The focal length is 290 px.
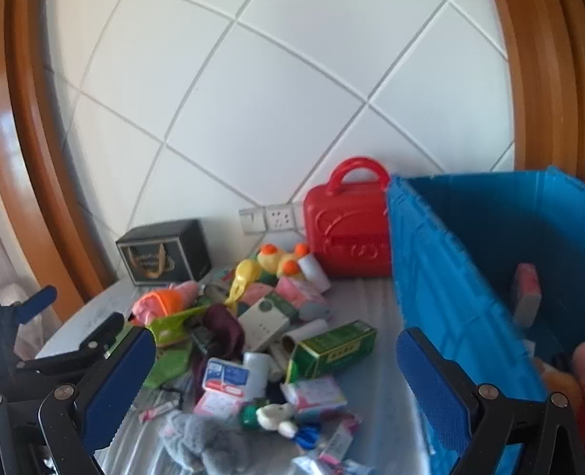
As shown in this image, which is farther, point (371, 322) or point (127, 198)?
point (127, 198)

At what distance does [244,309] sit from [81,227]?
0.75m

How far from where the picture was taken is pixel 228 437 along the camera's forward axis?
34.8 cm

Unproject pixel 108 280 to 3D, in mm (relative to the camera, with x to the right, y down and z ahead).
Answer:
(-729, 170, 990)

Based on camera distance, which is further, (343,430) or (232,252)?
(232,252)

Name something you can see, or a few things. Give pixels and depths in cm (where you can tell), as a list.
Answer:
- small pink-and-grey packet [527,296]
- grey plush [206,439]: 33.1 cm
- blue crate [444,280]: 25.1 cm
- green box [332,349]: 44.7 cm

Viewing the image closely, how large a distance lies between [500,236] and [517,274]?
0.10 m

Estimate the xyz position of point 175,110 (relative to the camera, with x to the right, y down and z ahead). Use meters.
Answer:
(-0.335, -0.372, 0.744)

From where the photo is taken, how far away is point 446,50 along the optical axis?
0.59 metres

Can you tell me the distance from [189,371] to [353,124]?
0.71 meters

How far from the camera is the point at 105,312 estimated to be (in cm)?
79.1

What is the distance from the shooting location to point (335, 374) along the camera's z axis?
1.596 feet

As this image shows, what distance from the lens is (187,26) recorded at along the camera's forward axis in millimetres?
626

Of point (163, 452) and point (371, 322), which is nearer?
point (163, 452)

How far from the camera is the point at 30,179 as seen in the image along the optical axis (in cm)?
72.6

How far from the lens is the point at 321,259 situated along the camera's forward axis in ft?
2.40

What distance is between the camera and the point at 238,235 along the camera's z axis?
35.73 inches

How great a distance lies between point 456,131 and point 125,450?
1.07 metres
